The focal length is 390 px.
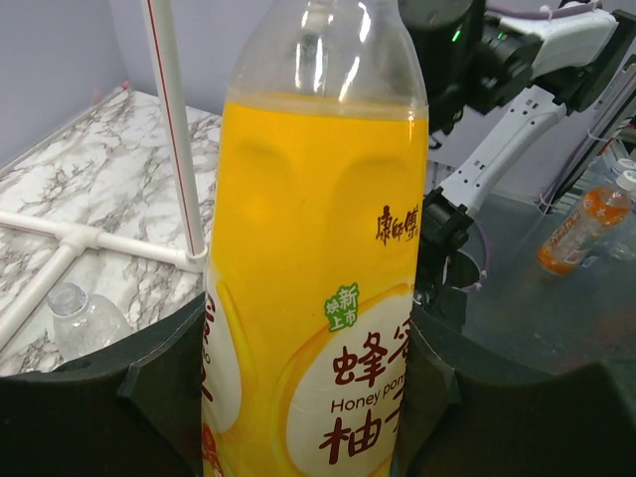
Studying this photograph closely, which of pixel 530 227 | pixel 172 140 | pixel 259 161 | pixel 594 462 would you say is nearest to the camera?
pixel 594 462

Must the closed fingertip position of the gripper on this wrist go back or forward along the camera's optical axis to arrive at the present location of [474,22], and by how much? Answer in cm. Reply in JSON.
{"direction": "forward", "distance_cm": 14.8}

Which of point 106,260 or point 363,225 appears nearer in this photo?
point 363,225

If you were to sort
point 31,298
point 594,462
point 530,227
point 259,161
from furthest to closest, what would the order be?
point 530,227 → point 31,298 → point 259,161 → point 594,462

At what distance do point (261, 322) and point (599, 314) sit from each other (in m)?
0.787

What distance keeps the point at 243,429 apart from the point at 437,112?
0.318m

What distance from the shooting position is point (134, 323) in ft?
1.803

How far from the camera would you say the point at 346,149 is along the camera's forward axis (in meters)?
0.075

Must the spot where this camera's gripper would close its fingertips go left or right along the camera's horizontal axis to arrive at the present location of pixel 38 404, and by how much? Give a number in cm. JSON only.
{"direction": "left", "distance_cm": 2.8}

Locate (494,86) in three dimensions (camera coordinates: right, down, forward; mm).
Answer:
(153, -138, 341)

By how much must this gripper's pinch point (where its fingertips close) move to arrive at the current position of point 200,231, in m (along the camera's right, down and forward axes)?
(-0.166, -0.036, 0.406)

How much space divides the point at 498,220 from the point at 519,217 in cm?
5.4

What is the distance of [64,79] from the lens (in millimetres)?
791

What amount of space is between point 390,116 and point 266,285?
4.3cm

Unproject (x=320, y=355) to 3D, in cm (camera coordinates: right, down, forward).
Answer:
(0.0, 2.4, 8.4)

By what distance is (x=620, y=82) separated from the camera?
2.219 feet

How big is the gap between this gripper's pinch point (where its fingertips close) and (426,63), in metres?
0.229

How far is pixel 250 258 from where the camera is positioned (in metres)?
0.083

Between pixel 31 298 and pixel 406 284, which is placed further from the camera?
pixel 31 298

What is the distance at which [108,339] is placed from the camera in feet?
1.239

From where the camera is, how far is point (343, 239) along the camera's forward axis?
0.079 m

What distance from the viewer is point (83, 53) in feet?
2.689

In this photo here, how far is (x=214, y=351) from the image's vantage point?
0.094 metres

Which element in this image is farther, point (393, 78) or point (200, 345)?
point (200, 345)

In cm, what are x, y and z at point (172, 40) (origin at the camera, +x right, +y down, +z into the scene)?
(-13.7, -18.6, 35.4)

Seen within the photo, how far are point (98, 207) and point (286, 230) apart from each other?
0.716m

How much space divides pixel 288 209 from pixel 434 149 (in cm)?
83.6
